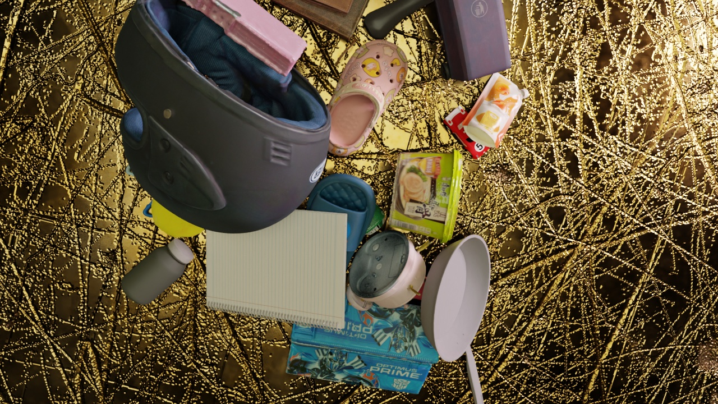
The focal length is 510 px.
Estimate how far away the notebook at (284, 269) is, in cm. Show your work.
Opposite edges: (206, 269), (346, 269)
Actual span ≈ 21.7 cm
Span in pixels = 346 − 206 = 140 px
Distance from the camera = focal length × actual span / span in pixels = 510 × 21.7 / 140 = 79.0 cm
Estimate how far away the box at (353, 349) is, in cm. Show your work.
Opposite edges: (291, 334), (438, 355)
Actual span ≈ 24.7 cm
Span in pixels = √((438 − 291)² + (355 − 334)²) = 148 px
Distance from the camera = focal length × actual span / span in pixels = 510 × 24.7 / 148 = 85.1 cm
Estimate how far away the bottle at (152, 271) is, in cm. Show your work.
Opposite edges: (128, 297), (187, 246)
Actual span ≈ 12.4 cm
Span in pixels = √((187 − 128)² + (297 − 246)²) = 78 px
Distance from the camera = focal length × actual span / span in pixels = 510 × 12.4 / 78 = 81.1 cm
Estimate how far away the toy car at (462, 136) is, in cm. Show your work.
Opposite edges: (451, 111), (484, 153)
Actual span ≈ 8.7 cm
Span in pixels = √((484 − 451)² + (153 − 111)²) = 53 px
Distance from the camera = focal length × actual span / span in pixels = 510 × 8.7 / 53 = 83.7 cm
